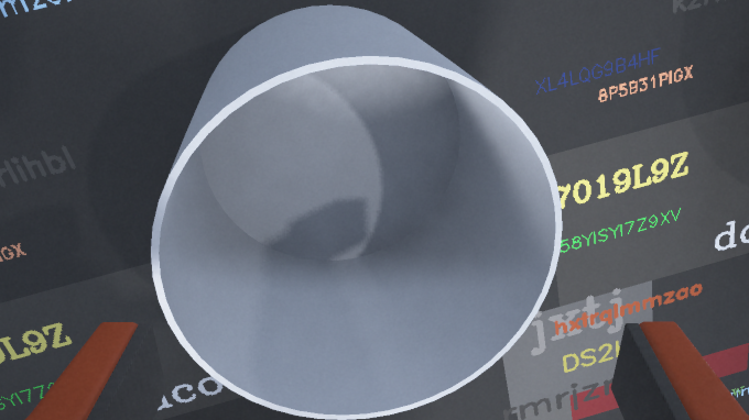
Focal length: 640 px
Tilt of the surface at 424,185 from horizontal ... 0°
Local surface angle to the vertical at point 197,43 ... 90°
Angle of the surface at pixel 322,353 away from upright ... 1°
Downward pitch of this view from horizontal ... 63°
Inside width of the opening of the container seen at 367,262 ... 0.08 m
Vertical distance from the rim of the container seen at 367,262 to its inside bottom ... 0.07 m
